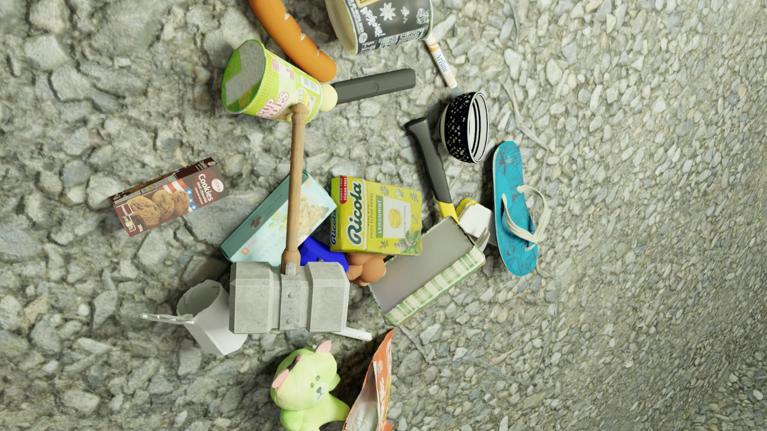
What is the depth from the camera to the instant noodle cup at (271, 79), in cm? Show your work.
Opposite edges: (220, 87), (321, 87)
Actual size across the view ≈ 13.5 cm
Size in the image = 321 - 220 = 101 px
Focal length ≈ 550 px
Depth = focal length · actual size / size in the image = 550 · 13.5 / 101 = 73.5 cm
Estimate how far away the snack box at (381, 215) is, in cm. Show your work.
Opposite edges: (331, 215), (421, 215)
Actual size across the view ≈ 15.1 cm
Size in the image = 421 - 331 = 90 px
Depth = focal length · actual size / size in the image = 550 · 15.1 / 90 = 92.3 cm
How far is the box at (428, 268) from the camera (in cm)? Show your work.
Opposite edges: (377, 304), (470, 236)
Actual size across the view ≈ 20.5 cm
Size in the image = √((470 - 377)² + (304 - 236)²) = 115 px
Depth = focal length · actual size / size in the image = 550 · 20.5 / 115 = 98.0 cm
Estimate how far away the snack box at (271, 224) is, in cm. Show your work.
Opposite edges: (314, 178), (231, 262)
Actual size across the view ≈ 18.1 cm
Size in the image = √((314 - 231)² + (262 - 178)²) = 118 px
Depth = focal length · actual size / size in the image = 550 · 18.1 / 118 = 84.4 cm
